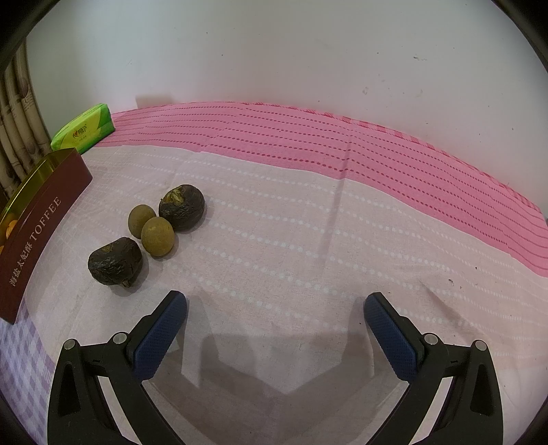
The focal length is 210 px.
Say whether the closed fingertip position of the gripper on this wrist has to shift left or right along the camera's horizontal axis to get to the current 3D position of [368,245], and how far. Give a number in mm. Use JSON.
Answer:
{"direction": "right", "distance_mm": 63}

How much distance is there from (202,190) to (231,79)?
226 mm

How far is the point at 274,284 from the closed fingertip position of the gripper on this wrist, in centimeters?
1.2

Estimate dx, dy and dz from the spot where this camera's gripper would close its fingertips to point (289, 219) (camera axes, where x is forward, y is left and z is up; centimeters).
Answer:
(1.8, -0.9, 4.5)

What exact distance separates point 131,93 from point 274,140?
399 millimetres

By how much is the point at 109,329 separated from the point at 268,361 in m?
0.105

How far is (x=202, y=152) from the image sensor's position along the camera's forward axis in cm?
20.0

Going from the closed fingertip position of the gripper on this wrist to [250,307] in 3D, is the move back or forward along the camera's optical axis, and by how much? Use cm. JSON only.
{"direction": "back", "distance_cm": 1.9}

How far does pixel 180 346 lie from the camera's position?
0.095 metres

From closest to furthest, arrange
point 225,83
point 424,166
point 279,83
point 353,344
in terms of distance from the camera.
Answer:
point 353,344 < point 424,166 < point 279,83 < point 225,83

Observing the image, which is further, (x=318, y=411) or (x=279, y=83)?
(x=279, y=83)

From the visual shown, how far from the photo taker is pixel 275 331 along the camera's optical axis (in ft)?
0.336

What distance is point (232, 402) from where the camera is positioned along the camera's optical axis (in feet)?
0.259

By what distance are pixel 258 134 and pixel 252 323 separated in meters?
0.198

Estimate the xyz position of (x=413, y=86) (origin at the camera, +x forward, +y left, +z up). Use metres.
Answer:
(0.182, -0.184, 0.192)

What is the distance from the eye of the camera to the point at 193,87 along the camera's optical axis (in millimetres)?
285

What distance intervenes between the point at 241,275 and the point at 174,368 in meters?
0.069

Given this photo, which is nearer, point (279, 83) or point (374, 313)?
point (374, 313)

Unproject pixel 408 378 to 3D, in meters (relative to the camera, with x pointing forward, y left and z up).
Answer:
(0.053, -0.050, -0.055)

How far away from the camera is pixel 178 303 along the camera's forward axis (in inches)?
3.87

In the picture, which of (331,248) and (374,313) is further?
(331,248)

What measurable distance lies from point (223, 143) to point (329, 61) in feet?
0.595

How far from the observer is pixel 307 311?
109 mm

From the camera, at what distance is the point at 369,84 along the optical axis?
0.208 m

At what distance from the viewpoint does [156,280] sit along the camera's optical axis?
4.66 inches

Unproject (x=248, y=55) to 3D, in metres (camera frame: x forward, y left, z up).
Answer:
(0.225, 0.038, 0.255)

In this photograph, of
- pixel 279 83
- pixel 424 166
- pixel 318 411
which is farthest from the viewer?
pixel 279 83
